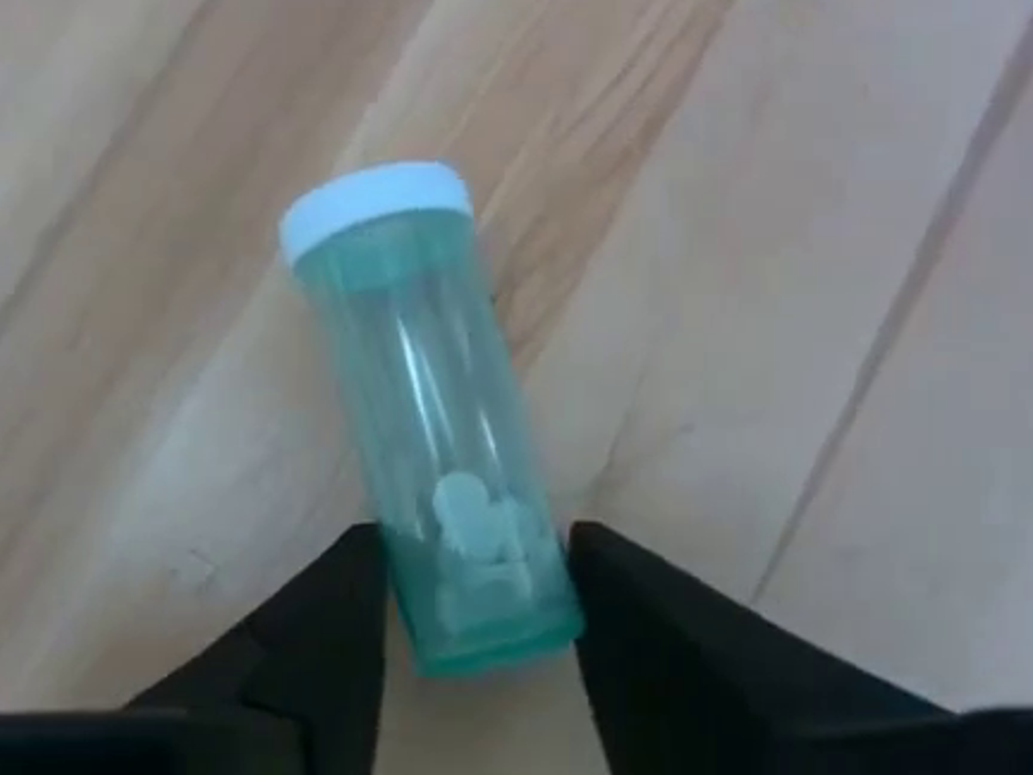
Q1. How far should the jaws open to grab the teal-green bottle at (434, 419)?
A1. 0.9 inches.

Q2. From where this photo was taken, how far away is the teal-green bottle at (434, 419)?
A2. 3.9 inches.

Q3. What does the teal-green bottle at (434, 419) measure lengthwise?
A3. 2.6 inches.

